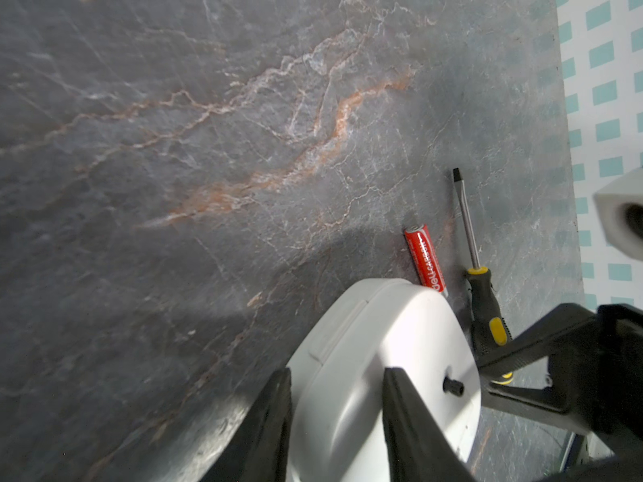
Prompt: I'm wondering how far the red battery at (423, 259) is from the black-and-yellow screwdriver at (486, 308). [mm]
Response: Roughly 78 millimetres in a straight line.

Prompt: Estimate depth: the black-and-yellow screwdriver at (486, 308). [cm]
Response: 19.8 centimetres from the camera.

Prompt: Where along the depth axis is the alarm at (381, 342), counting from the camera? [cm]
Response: Approximately 10.3 centimetres.

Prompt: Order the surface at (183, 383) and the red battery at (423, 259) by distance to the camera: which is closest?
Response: That would be the surface at (183, 383).

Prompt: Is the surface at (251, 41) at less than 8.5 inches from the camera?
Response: yes

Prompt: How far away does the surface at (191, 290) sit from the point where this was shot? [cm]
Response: The depth is 9.7 centimetres.

